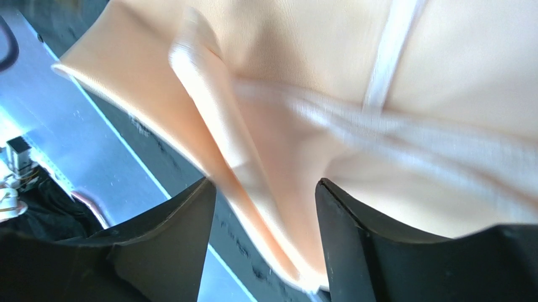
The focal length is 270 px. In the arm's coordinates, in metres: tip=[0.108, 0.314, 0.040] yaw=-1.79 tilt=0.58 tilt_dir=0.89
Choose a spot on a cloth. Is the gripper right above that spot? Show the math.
Cloth: pixel (241, 76)
Where the gripper would land: (264, 181)
Offset right in the picture ≈ -0.030 m
Offset up in the picture ≈ 0.044 m
Picture right, in the arm's axes = (cos(yaw), sin(yaw)) = (cos(-1.79), sin(-1.79)) = (-0.217, -0.976)
Picture up, in the arm's axes = (-sin(yaw), cos(yaw)) = (0.976, -0.217)
Move = offset right × picture right + offset up × picture up = -0.030 × (-0.217, -0.976) + 0.044 × (0.976, -0.217) = (0.049, 0.020) m
New position = tip + move = (0.108, 0.314) + (0.049, 0.020) = (0.157, 0.334) m
Length of the move = √(0.049² + 0.020²) = 0.053 m
Lined up (within 0.02 m)? 0.053 ≥ 0.02, so no
